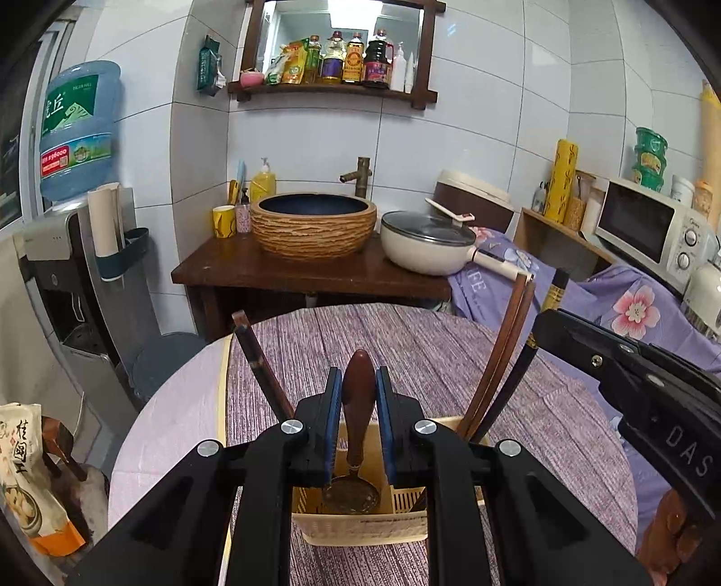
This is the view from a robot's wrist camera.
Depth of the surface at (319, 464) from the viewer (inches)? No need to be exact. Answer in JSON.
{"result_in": 3}

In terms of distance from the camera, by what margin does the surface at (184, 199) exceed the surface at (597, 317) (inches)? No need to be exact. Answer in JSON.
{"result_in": 4}

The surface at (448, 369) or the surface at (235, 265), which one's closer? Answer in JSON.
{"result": "surface at (448, 369)"}

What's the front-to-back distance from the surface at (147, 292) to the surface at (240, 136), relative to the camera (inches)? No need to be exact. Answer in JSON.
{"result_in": 5}

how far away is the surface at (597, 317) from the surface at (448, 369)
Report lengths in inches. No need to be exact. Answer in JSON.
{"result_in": 22}

